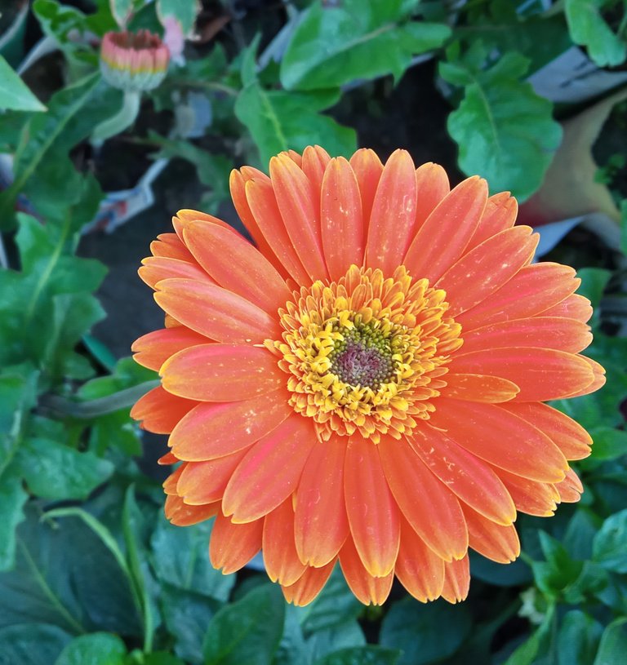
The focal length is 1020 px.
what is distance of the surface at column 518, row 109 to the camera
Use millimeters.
279 mm
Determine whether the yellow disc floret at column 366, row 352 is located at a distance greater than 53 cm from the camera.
no
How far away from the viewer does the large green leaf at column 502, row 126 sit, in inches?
10.9 in
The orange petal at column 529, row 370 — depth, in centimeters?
19.7 cm
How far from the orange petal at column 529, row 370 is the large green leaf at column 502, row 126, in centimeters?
10.3 cm
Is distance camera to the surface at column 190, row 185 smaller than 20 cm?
no
